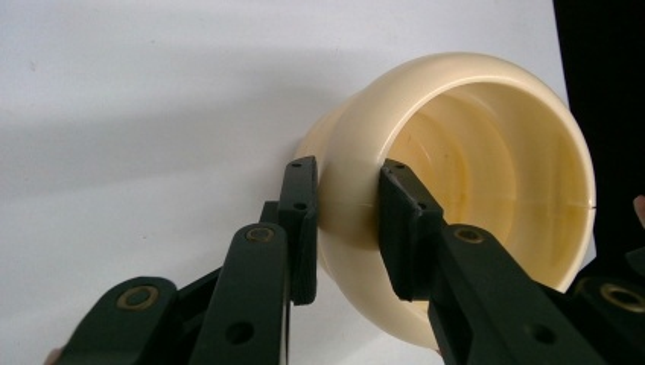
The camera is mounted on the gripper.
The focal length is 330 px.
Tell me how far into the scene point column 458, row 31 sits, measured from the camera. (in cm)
30.2 cm from the camera.
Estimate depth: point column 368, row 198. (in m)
Its depth is about 0.100 m.
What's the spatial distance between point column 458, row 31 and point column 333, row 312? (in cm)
Around 26.8 cm.
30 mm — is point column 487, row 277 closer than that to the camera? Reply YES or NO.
NO
